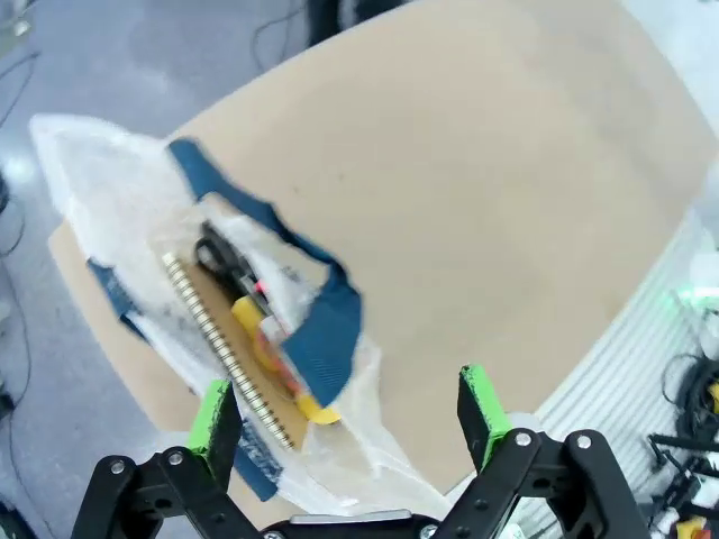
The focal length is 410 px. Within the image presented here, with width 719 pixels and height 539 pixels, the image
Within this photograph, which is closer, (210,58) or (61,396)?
(61,396)

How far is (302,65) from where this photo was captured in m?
0.52

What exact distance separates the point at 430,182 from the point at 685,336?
0.75m

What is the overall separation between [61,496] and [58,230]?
4.709ft

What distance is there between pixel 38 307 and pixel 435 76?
1.58m

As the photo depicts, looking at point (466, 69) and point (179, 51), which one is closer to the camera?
point (466, 69)

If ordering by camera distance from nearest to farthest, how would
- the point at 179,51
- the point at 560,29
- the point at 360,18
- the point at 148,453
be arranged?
the point at 560,29, the point at 360,18, the point at 148,453, the point at 179,51

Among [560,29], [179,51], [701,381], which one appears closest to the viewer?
[560,29]

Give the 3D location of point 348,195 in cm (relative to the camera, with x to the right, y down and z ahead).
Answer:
(-1.2, -9.9, 50.7)

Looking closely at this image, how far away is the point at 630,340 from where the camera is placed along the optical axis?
27.58 inches

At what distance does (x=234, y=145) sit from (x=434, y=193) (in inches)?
10.61

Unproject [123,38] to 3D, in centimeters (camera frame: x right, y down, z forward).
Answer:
(-102.5, -102.8, 134.7)

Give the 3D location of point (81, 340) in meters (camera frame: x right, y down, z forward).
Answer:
(-1.024, 0.244, 1.249)

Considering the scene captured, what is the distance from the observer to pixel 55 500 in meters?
1.14

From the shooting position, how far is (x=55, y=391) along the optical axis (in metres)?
1.21

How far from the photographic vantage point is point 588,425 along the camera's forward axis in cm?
66.3

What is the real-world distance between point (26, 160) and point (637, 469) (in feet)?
7.60

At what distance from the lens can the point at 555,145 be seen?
559mm

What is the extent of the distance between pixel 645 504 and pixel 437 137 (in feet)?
2.86

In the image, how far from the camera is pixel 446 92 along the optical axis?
54.5cm

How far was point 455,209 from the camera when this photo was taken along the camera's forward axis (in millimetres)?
522

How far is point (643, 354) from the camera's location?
2.302 feet

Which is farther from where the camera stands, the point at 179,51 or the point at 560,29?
the point at 179,51
